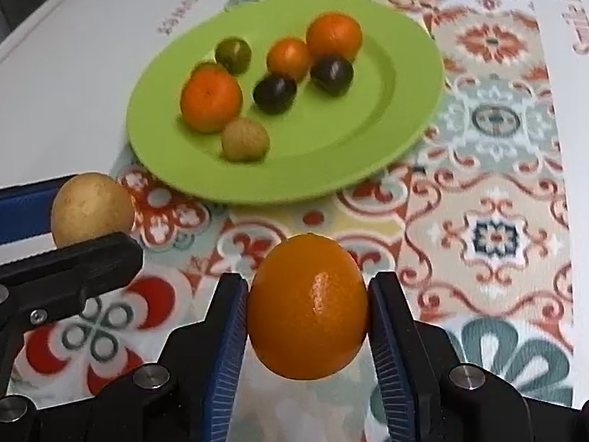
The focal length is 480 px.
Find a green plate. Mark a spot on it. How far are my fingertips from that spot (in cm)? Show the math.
Where the fingertips would meet: at (312, 289), depth ≈ 12.9 cm
Green plate: at (329, 142), depth ≈ 29.6 cm
Ahead = object depth - fingertip depth = 29.6 - 12.9 = 16.7 cm
Right of the fingertips ≈ 1.2 cm
Down from the fingertips ≈ -4.5 cm
Distance = sqrt(ahead^2 + right^2 + down^2) = sqrt(16.7^2 + 1.2^2 + (-4.5)^2) = 17.3 cm
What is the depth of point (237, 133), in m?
0.282
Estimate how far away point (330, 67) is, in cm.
31.6
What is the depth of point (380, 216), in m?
0.260
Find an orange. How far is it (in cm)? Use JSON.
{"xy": [307, 297], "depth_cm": 10.9}
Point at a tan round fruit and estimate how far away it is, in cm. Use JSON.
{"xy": [90, 205], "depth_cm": 13.0}
